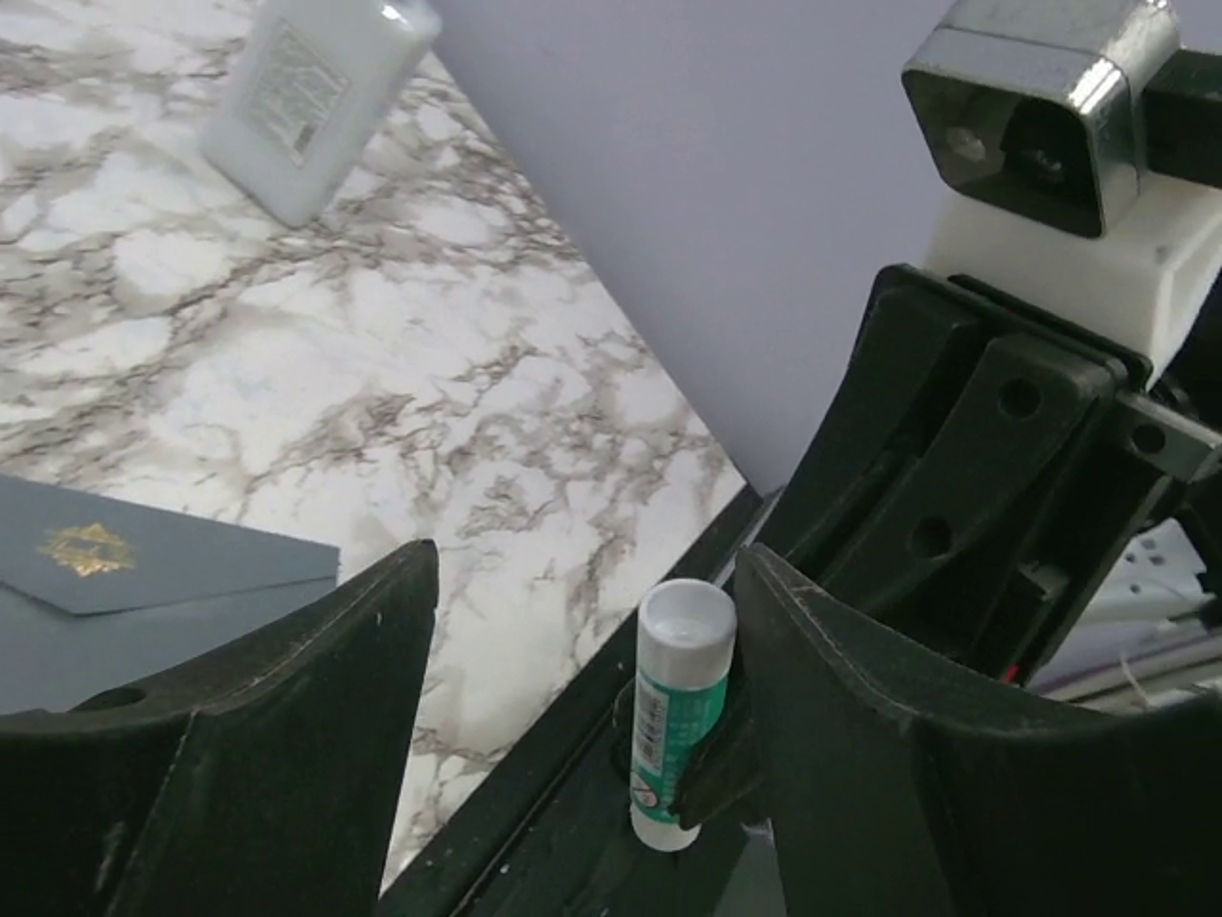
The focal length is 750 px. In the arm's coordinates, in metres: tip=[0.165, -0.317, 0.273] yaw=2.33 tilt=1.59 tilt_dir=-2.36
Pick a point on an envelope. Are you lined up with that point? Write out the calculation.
Envelope: pixel (121, 591)
Spot straight below the gripper: (178, 837)
Error right in the picture ≈ -0.058 m
Error up in the picture ≈ 0.087 m
Picture right, in the arm's axes = (cos(yaw), sin(yaw)) = (cos(2.33), sin(2.33)) = (-0.688, 0.725)
Picture up, in the arm's axes = (-sin(yaw), cos(yaw)) = (-0.725, -0.688)
Move = error right × picture right + error up × picture up = -0.058 × (-0.688, 0.725) + 0.087 × (-0.725, -0.688) = (-0.023, -0.102) m
Target = tip + move = (0.165, -0.317) + (-0.023, -0.102) = (0.142, -0.419) m
Length of the move = √((-0.023)² + (-0.102)²) = 0.105 m
Lined up (within 0.02 m)? 0.105 ≥ 0.02, so no
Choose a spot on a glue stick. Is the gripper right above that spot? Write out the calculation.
Glue stick: pixel (684, 619)
Spot straight below the gripper: (178, 837)
Error right in the picture ≈ 0.019 m
Error up in the picture ≈ -0.009 m (measured parallel to the ground, though from here the point appears above the landing spot)
Picture right, in the arm's axes = (cos(yaw), sin(yaw)) = (cos(2.33), sin(2.33)) = (-0.688, 0.725)
Picture up, in the arm's axes = (-sin(yaw), cos(yaw)) = (-0.725, -0.688)
Move = error right × picture right + error up × picture up = 0.019 × (-0.688, 0.725) + (-0.009) × (-0.725, -0.688) = (-0.007, 0.020) m
Target = tip + move = (0.165, -0.317) + (-0.007, 0.020) = (0.158, -0.297) m
Length of the move = √((-0.007)² + 0.020²) = 0.021 m
Lined up (within 0.02 m)? 0.021 ≥ 0.02, so no
